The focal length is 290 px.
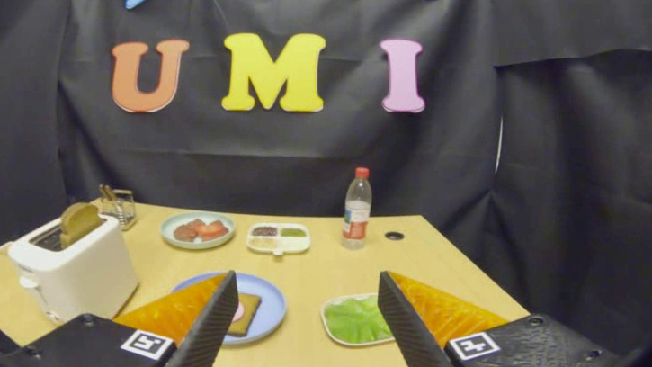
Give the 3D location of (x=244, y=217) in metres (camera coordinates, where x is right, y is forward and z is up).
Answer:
(-0.250, 0.866, -0.124)

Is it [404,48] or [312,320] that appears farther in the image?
[404,48]

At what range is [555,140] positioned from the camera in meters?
0.714

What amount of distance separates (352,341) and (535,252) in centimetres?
81.4

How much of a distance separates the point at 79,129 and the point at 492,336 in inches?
50.40

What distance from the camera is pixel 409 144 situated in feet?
3.361

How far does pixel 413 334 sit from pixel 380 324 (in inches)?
15.02

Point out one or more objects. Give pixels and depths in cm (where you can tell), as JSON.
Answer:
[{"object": "small wire rack", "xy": [119, 206]}, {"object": "leafy greens", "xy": [357, 319], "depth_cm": 42.8}, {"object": "red cap", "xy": [361, 174], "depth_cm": 66.7}]

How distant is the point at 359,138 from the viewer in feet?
3.239

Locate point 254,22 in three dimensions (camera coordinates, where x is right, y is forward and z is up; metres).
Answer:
(-0.250, 0.838, 0.633)

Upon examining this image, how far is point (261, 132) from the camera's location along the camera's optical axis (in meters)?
0.948

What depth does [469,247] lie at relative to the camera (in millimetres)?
1119

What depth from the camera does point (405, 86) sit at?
94.1cm

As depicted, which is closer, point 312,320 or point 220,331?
point 220,331

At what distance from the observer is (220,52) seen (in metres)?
0.859

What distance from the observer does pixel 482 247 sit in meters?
1.083

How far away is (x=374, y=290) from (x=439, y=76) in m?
0.873

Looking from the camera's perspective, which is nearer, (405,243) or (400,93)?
(405,243)
